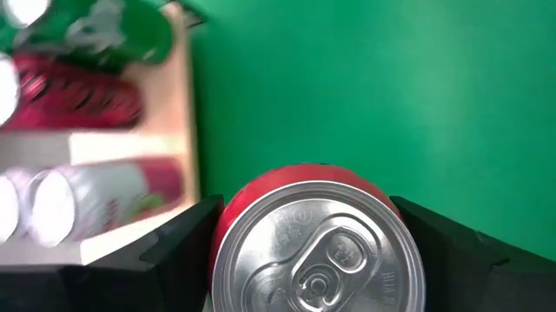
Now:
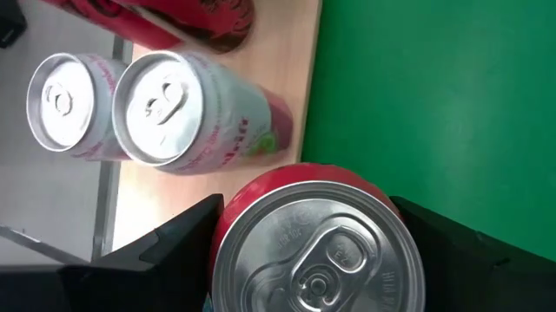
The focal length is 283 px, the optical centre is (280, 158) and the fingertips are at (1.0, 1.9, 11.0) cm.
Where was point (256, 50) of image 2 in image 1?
[152, 122]
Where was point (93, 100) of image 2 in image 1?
[17, 204]
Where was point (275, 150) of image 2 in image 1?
[164, 202]
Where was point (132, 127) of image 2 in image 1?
[38, 221]
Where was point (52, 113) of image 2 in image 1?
out of view
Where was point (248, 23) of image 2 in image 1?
[138, 108]
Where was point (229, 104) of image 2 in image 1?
[94, 195]
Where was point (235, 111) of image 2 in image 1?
[101, 197]
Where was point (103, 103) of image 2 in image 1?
[21, 205]
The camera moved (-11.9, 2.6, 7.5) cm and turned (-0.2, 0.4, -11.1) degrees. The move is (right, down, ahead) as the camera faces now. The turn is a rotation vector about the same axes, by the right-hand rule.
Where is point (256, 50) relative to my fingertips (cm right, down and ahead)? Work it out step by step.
In image 1: (152, 122)
Lens distortion: small
Without the rotation = (152, 122) rotated by (0.2, -0.4, 11.1) degrees = (159, 97)
Shift in x = 159 - 256 = -97 px
Pixels from centre = 159 - 280 = -121 px
Depth = (focal length * move right - pixels from centre * move ahead) / shift = (283 * (-11.9) - (-121) * 7.5) / (-97) = (-3367.7 - (-907.5)) / (-97) = -2460.2 / (-97) = 25.4 cm
Right of the camera = (x - centre x) * depth / focal length = (256 - 280) * 25.4 / 283 = -2.2 cm
Down from the camera = (y - centre y) * depth / focal length = (50 - 158) * 25.4 / 283 = -9.7 cm
From the fingertips = (right, down, depth) - fingertips = (-2.2, -9.7, 25.4) - (1.0, 1.9, 11.0) = (-3.2, -11.6, 14.4) cm
Would closing now pinch that exact spot? no
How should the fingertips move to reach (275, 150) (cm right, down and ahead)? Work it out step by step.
In image 1: (164, 202)
Lens distortion: small
Without the rotation = (164, 202) rotated by (0.2, -0.4, 11.1) degrees = (156, 178)
Shift in x = 156 - 275 = -119 px
Pixels from centre = 156 - 280 = -124 px
Depth = (focal length * move right - pixels from centre * move ahead) / shift = (283 * (-11.9) - (-124) * 7.5) / (-119) = (-3367.7 - (-930)) / (-119) = -2437.7 / (-119) = 20.5 cm
Right of the camera = (x - centre x) * depth / focal length = (275 - 280) * 20.5 / 283 = -0.4 cm
Down from the camera = (y - centre y) * depth / focal length = (150 - 158) * 20.5 / 283 = -0.6 cm
From the fingertips = (right, down, depth) - fingertips = (-0.4, -0.6, 20.5) - (1.0, 1.9, 11.0) = (-1.4, -2.5, 9.5) cm
Would closing now pinch that exact spot? no
